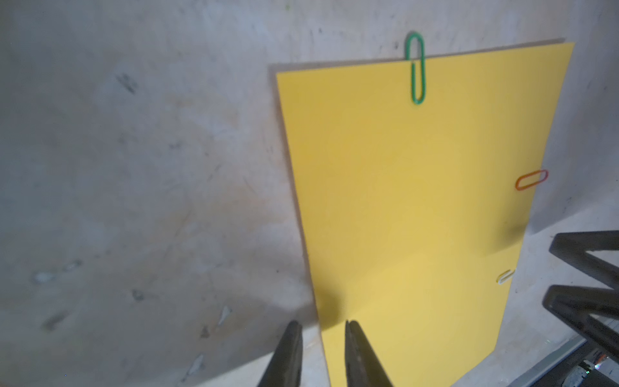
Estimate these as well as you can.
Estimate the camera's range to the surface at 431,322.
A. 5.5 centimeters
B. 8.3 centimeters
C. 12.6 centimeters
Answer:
C.
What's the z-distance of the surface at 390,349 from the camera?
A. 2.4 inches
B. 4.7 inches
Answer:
B.
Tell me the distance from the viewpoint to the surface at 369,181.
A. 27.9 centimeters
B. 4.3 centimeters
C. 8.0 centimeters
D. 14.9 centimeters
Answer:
C.
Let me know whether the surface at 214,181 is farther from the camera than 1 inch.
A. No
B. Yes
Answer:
B.
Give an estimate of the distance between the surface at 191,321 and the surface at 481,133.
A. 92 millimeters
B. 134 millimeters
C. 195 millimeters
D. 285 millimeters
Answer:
B.
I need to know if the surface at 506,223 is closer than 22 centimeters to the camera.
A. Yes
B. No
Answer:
A.
